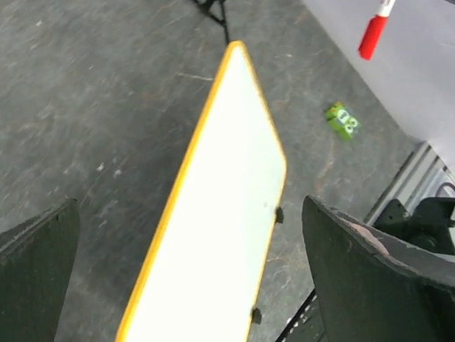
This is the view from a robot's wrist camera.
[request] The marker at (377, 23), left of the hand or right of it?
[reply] right
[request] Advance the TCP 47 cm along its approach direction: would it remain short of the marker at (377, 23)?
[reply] no
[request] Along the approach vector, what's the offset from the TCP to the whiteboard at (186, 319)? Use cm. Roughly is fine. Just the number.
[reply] 3
